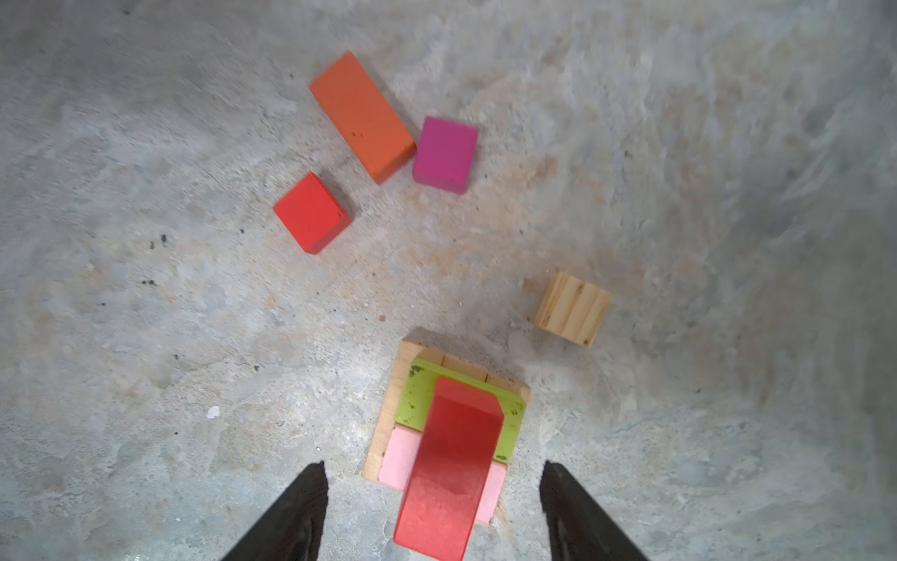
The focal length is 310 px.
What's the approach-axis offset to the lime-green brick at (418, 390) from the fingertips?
2.3 inches
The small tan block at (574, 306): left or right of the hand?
right
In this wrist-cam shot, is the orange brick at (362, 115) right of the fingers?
no
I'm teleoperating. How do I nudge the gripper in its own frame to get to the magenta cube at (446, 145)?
right by 0.4 inches, up by 3.2 inches and forward by 4.9 inches
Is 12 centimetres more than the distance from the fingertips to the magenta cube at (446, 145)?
no
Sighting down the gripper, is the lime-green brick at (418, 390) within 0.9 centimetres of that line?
no
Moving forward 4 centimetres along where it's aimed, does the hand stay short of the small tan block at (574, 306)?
yes
